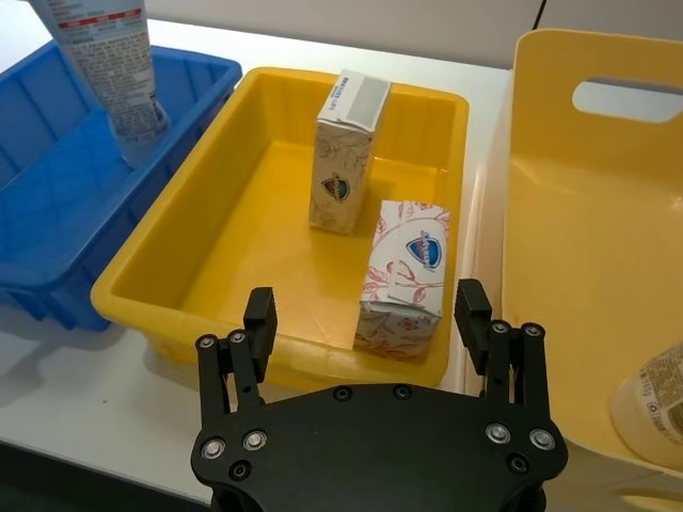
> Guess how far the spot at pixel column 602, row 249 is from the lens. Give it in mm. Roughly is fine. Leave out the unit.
313
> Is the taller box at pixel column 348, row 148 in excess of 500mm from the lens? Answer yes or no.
no
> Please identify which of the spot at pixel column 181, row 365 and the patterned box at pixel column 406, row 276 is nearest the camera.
patterned box at pixel column 406, row 276
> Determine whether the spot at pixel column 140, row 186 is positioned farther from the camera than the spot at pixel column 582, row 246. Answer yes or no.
no
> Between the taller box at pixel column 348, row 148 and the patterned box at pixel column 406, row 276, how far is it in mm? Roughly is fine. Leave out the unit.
107
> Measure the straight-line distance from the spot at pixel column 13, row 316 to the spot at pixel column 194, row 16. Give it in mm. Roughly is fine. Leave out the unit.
420
